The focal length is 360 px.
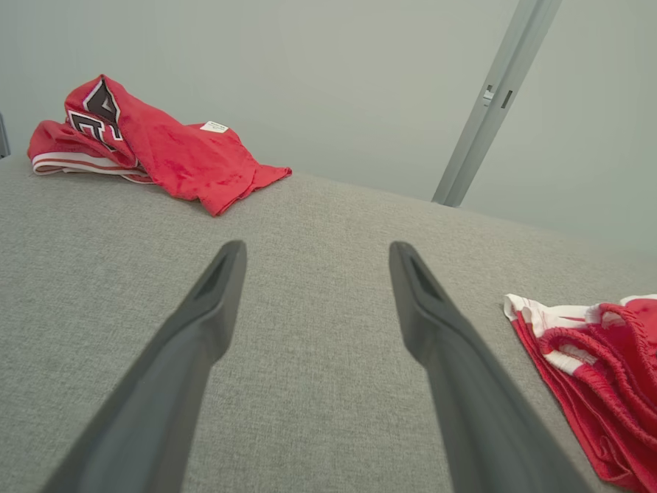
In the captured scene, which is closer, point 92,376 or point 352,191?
point 92,376

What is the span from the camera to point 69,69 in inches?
25.48

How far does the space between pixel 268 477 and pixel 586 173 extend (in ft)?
2.978

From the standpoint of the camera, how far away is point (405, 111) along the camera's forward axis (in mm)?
717

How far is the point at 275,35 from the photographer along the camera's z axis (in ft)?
2.079

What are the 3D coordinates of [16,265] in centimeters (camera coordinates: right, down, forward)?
(-21.3, 1.3, 22.9)

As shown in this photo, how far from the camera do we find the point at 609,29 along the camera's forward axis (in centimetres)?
64.9

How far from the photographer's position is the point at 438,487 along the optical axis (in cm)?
19.3

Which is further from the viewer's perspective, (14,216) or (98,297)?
(14,216)

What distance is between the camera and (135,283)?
240 millimetres

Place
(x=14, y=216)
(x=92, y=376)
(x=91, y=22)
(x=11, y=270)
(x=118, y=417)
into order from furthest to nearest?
(x=91, y=22) > (x=14, y=216) > (x=11, y=270) > (x=92, y=376) > (x=118, y=417)

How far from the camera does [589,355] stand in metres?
0.257

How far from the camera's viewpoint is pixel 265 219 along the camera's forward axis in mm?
341

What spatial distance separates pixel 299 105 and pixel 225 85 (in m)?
0.150

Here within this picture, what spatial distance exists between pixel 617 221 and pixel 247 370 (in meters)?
0.996

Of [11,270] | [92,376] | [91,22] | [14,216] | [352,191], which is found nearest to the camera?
[92,376]

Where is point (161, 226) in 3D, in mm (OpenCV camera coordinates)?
(-142, -17, 296)

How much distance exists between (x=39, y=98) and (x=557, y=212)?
116.1 centimetres

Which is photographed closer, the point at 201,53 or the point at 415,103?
the point at 201,53

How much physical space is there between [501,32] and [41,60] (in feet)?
2.842

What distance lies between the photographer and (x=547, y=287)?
0.367 meters

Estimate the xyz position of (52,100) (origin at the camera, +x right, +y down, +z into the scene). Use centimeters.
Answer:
(-56.4, -29.8, 67.9)

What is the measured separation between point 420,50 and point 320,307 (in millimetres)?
588
